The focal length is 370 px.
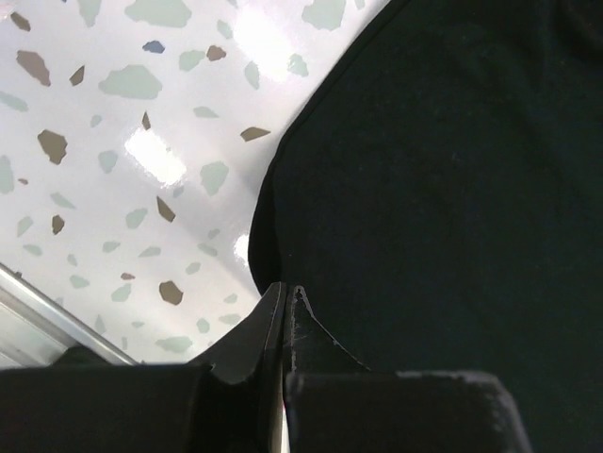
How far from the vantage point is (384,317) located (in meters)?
0.29

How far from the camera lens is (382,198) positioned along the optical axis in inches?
10.27

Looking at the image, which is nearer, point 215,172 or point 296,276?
point 215,172

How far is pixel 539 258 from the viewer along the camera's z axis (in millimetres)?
300

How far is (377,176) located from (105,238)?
185 mm

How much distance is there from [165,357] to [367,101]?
23.0 centimetres

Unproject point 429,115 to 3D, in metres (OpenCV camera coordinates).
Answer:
(0.083, -0.077, 0.249)

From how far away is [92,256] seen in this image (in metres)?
0.24

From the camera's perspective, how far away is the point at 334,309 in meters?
0.28

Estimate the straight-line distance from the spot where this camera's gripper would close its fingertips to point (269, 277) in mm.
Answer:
117

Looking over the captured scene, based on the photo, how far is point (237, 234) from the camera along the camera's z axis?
0.25 meters

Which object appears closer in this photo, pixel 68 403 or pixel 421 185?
pixel 68 403

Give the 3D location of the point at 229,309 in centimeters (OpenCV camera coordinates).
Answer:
(-5.7, 5.7, 26.6)

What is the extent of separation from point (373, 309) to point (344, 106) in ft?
0.50

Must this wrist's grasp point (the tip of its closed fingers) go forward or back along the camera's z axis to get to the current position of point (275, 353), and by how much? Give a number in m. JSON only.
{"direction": "back", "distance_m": 0.066}

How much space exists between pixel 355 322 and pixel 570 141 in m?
0.21

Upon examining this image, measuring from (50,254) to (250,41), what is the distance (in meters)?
0.18

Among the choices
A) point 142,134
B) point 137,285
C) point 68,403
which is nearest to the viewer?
point 68,403

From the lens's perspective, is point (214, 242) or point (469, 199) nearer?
point (214, 242)

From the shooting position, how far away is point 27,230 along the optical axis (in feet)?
0.75

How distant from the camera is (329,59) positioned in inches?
9.01

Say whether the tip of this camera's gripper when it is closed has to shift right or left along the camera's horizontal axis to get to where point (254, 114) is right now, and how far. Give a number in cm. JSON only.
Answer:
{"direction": "left", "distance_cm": 2.5}

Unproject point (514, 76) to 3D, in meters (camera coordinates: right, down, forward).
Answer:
(0.143, -0.105, 0.251)

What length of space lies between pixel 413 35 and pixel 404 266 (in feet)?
0.52

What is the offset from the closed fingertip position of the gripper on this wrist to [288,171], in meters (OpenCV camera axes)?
(-0.004, -0.063, 0.096)

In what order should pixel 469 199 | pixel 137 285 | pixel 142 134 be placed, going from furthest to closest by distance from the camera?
pixel 469 199 > pixel 137 285 > pixel 142 134

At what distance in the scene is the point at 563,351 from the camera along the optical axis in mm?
327
